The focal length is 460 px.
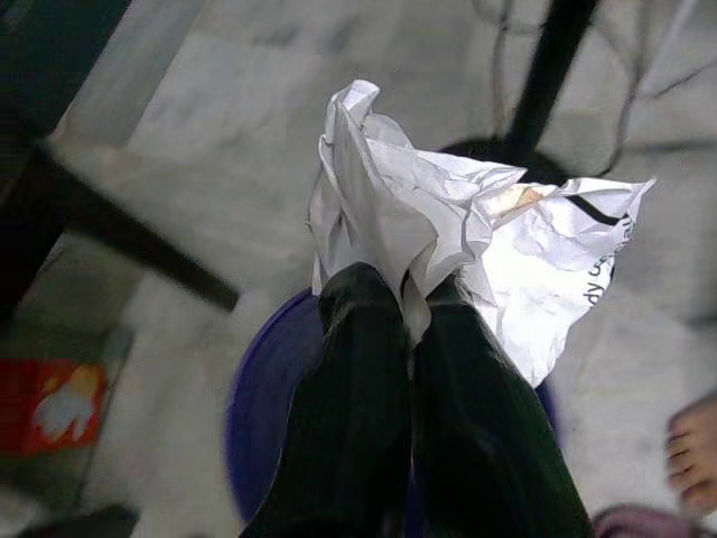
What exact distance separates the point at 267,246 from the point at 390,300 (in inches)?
28.19

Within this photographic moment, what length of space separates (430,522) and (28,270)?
401mm

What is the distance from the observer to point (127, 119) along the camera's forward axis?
86.3cm

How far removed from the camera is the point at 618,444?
0.603m

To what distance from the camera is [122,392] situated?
711mm

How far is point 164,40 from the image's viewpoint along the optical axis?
0.902 m

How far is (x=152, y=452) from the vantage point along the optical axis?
0.676 meters

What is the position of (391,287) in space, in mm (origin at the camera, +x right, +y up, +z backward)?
(6, -4, -75)

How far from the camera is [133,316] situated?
754 millimetres

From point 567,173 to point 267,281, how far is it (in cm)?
51.1

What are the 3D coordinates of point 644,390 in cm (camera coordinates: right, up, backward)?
(39.1, -17.1, -61.9)

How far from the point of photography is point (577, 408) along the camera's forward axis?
2.034 ft

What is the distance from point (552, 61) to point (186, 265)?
451 millimetres

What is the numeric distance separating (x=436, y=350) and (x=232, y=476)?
36.9 centimetres

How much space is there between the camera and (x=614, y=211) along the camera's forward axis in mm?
111

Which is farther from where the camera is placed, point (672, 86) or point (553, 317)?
point (672, 86)

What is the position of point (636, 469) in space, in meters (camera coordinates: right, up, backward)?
(0.364, -0.266, -0.594)

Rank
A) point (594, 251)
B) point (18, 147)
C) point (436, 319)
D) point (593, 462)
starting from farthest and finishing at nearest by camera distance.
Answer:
point (593, 462) > point (18, 147) > point (594, 251) > point (436, 319)

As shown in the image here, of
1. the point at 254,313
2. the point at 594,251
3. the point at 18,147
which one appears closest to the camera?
the point at 594,251

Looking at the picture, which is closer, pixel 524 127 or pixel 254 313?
pixel 524 127

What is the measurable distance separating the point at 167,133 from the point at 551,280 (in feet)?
2.856

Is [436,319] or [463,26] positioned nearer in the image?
[436,319]

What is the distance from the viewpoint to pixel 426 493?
2.54 inches
